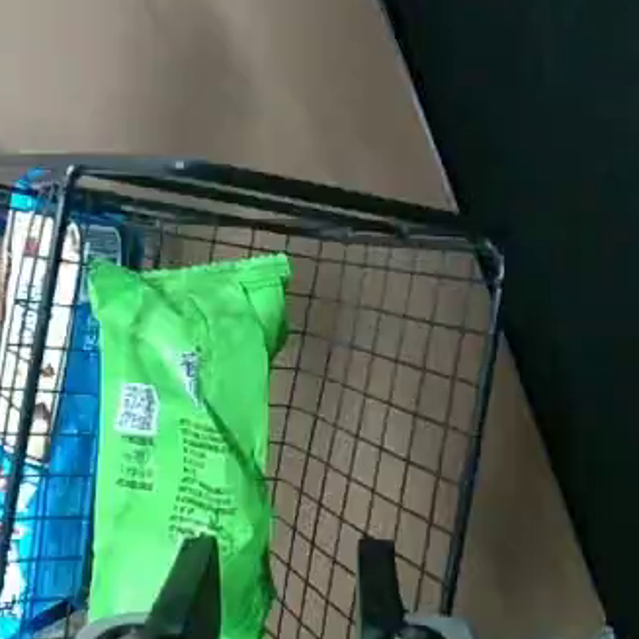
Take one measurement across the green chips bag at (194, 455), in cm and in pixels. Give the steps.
Real size ≈ 4.0 cm
Opposite edges: (98, 455), (268, 455)
Size in the image = 268 - 98 = 170 px
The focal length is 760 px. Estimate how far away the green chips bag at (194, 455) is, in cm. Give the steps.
Depth = focal length × real size / size in the image = 760 × 4.0 / 170 = 17.9 cm
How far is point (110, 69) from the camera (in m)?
0.552
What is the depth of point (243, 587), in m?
0.174
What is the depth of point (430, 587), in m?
0.764
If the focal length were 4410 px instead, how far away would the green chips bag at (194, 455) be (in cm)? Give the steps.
Depth = focal length × real size / size in the image = 4410 × 4.0 / 170 = 103.8 cm
